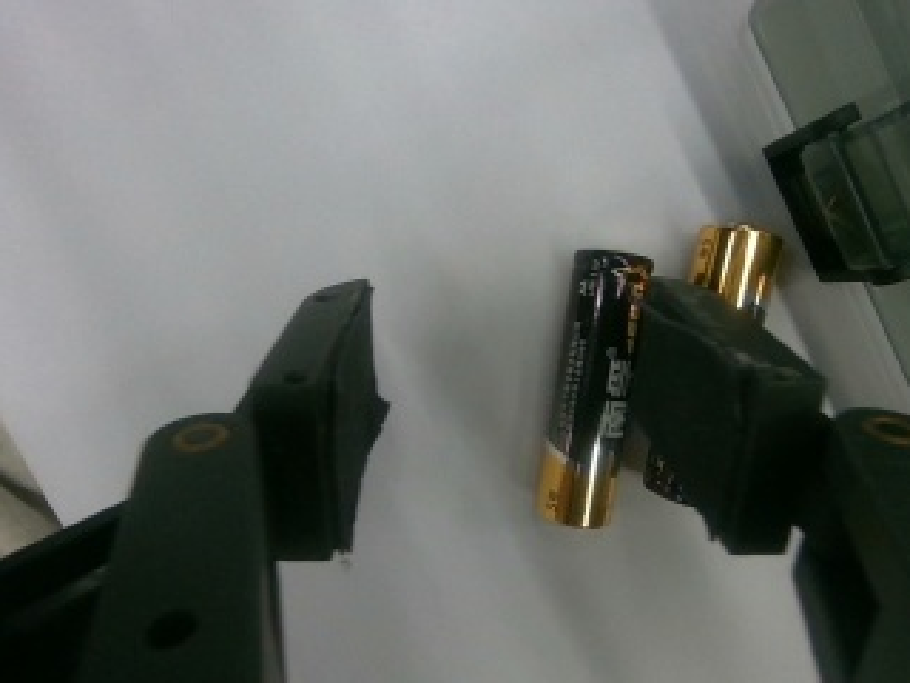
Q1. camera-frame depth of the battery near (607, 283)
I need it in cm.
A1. About 10.6 cm.

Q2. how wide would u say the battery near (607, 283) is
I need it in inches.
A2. About 0.5 in.

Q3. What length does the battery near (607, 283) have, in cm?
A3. About 4.9 cm.

